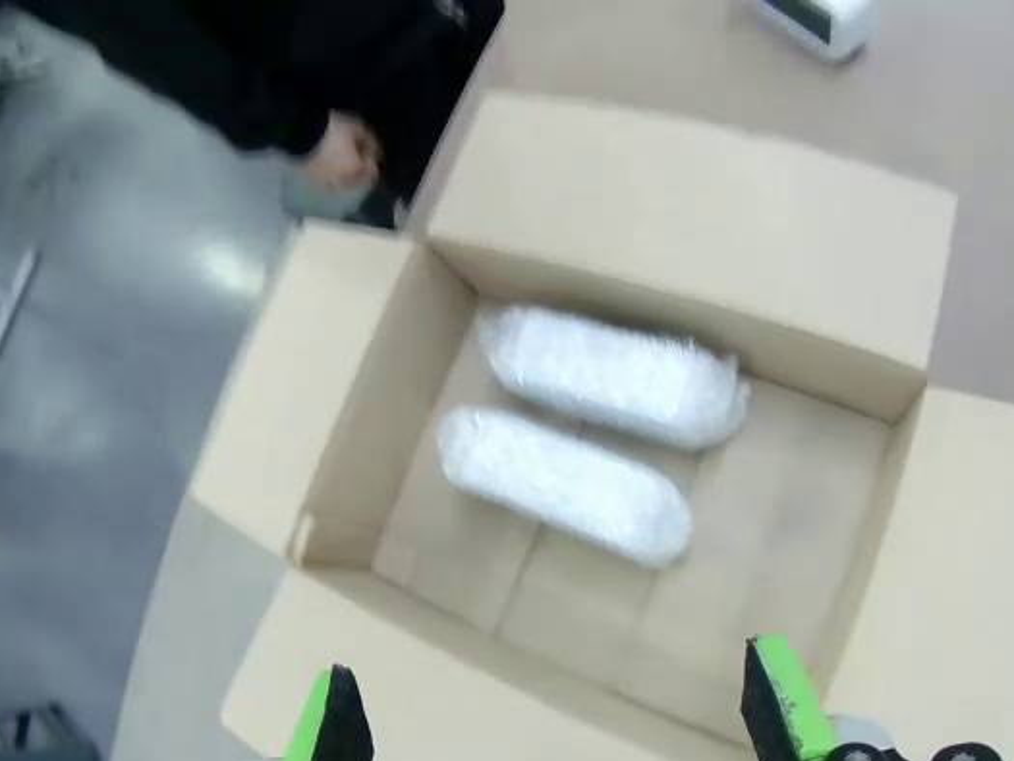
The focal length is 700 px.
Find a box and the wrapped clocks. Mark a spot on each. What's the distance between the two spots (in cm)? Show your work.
Box: pixel (704, 213), depth ≈ 40.4 cm
Wrapped clocks: pixel (563, 483), depth ≈ 43.9 cm
Difference across the image ≈ 18.9 cm
Depth difference = 43.9 − 40.4 = 3.5 cm
Distance = √(difference across the image² + depth difference²) = √(18.9² + 3.5²) = 19.2 cm
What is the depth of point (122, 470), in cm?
198.4
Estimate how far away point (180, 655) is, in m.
1.736
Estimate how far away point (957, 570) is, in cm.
31.0
